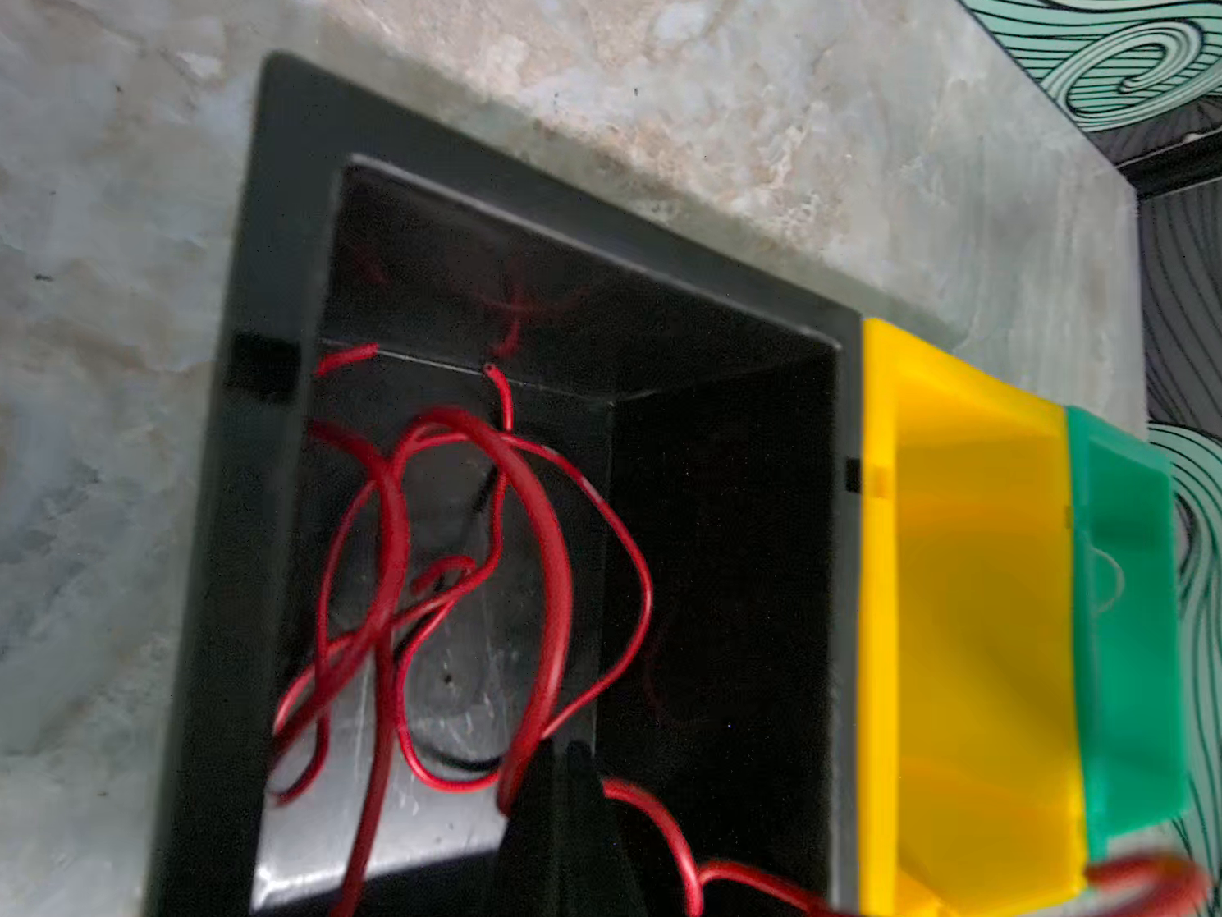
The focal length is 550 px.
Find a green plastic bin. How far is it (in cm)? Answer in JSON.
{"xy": [1124, 504], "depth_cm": 23.2}
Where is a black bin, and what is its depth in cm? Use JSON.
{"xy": [435, 264], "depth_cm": 9.7}
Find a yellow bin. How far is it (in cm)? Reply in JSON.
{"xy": [971, 771], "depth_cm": 18.4}
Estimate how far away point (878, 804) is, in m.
0.11
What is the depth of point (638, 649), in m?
0.15
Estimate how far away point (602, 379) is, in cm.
15.0
